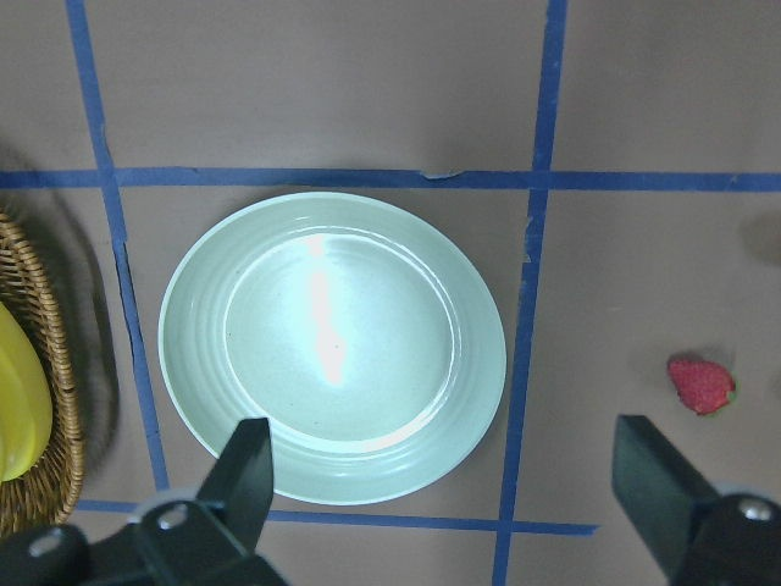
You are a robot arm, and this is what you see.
Prompt: Lateral shift needed to align the end effector with the plate at (323, 314)? Measure in cm. Number only. Positive means right.
Response: -6

Prompt: How far should the hand move laterally to line up with the strawberry? Measure in cm. Number only. Positive means right.
Response: +15

Prompt: How far should I advance the hand so its fingertips are level with the plate at (323, 314)? Measure in cm. Number only.
Response: 17

